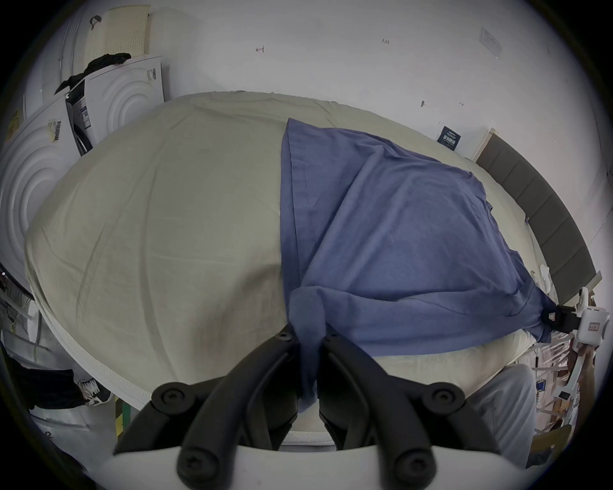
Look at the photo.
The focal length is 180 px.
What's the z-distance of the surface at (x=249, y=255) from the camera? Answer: 169 mm.
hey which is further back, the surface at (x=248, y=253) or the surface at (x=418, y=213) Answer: The surface at (x=418, y=213).
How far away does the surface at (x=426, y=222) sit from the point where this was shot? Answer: 231 mm.
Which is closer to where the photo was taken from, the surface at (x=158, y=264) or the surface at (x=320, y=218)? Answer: The surface at (x=158, y=264).
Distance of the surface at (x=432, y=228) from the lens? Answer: 225 mm.
